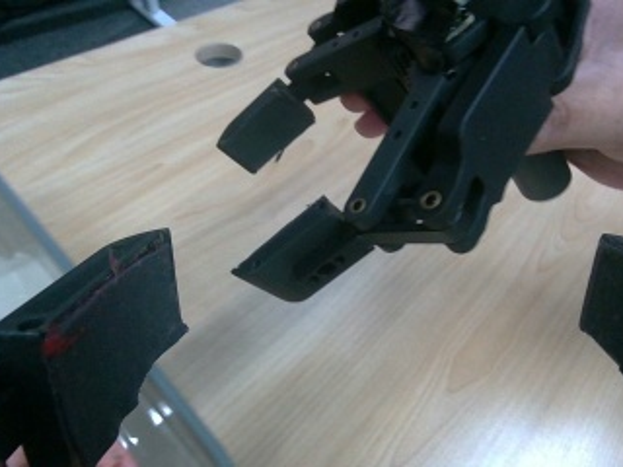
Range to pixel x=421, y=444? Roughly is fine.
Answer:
9in
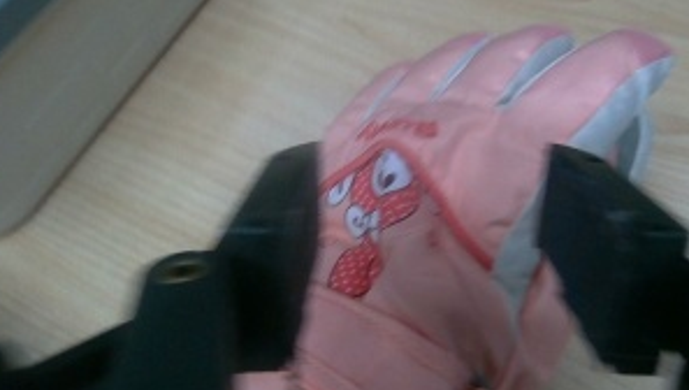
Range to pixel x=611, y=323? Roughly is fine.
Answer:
3in
